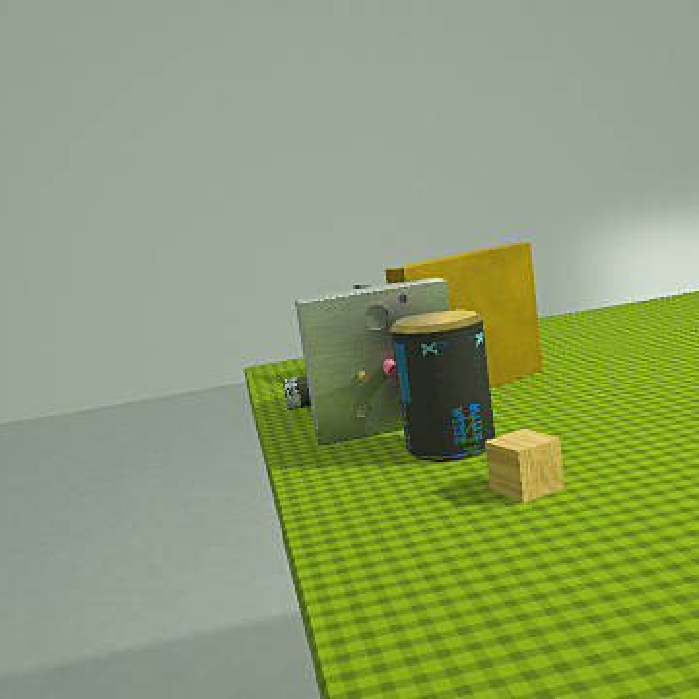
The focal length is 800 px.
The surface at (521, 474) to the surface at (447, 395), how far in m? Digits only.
0.108

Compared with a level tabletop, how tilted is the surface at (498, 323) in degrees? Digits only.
90

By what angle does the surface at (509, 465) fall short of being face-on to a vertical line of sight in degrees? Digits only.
90

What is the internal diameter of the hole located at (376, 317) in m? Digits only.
0.023

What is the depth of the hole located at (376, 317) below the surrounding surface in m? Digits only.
0.006

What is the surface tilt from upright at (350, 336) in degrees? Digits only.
0

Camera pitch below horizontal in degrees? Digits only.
10

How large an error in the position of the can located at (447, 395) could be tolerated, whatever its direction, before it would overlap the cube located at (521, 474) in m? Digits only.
0.060

